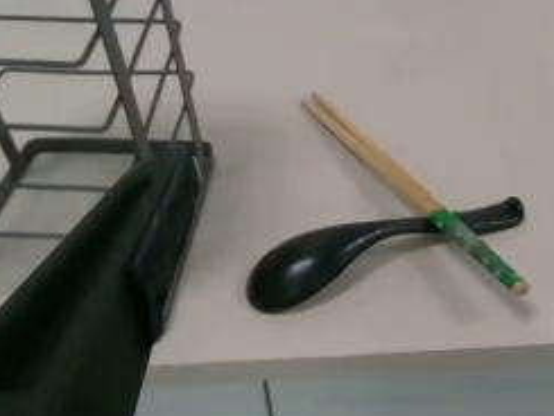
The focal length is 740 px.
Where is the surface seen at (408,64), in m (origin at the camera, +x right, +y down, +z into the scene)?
(0.101, -0.112, 0.564)

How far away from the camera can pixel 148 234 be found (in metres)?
0.111

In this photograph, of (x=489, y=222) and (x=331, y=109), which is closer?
(x=489, y=222)

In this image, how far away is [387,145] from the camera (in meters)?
0.488

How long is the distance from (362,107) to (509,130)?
0.345 feet

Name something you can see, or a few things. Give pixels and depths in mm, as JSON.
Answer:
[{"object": "black spoon", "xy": [304, 267], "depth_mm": 382}]

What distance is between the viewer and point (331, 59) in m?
0.577

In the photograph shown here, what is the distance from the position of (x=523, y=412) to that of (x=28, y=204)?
1.032 ft

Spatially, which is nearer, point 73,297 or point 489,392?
point 73,297

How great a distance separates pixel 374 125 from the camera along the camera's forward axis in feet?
1.663

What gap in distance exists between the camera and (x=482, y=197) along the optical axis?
440 mm

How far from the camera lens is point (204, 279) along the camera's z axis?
16.16 inches

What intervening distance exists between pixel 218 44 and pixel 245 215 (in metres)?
0.210

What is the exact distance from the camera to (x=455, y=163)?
0.467m

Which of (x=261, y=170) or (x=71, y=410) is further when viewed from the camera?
(x=261, y=170)

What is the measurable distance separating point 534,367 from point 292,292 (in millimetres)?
129

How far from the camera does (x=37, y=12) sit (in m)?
0.661

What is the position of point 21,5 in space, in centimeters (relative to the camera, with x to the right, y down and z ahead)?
(-21.0, -17.1, 67.4)
